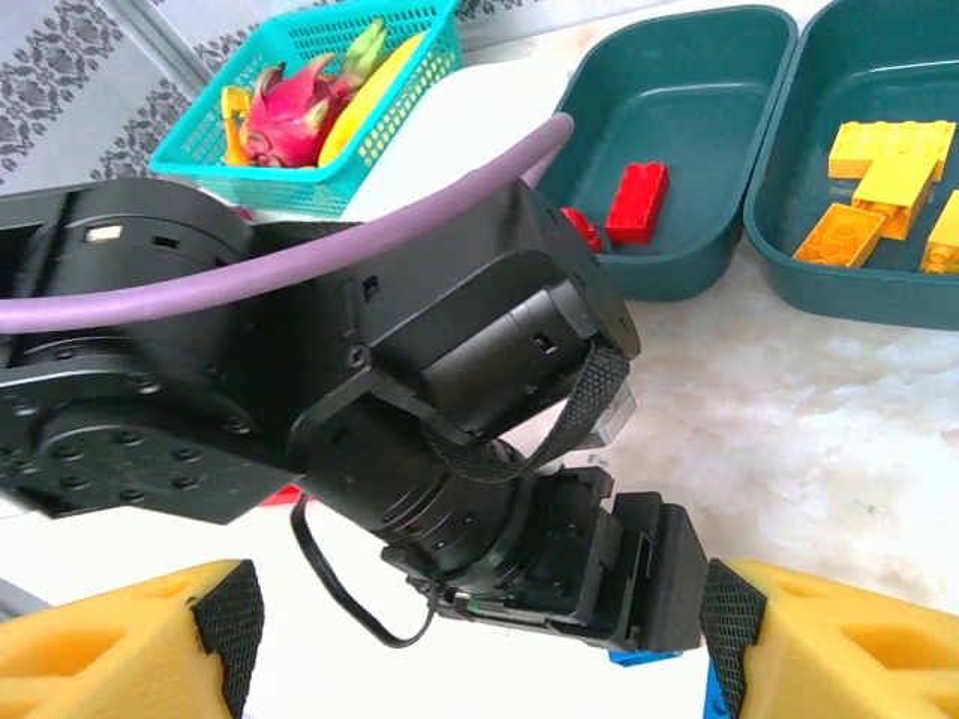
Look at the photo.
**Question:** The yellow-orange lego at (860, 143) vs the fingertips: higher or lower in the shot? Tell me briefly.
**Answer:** In the shot, the yellow-orange lego at (860, 143) appears higher than the fingertips.

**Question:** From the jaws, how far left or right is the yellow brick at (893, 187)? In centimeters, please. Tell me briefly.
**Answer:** Estimate: 25.0 cm right.

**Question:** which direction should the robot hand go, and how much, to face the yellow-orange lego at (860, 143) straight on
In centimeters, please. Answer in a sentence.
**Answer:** Adjust 25.3 cm right and 3.8 cm up.

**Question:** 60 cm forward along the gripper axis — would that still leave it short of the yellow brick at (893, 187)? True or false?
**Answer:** false

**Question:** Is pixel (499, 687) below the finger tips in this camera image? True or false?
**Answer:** True.

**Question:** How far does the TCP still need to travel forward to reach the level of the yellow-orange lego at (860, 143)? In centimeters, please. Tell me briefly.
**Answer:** Still 34.1 cm.

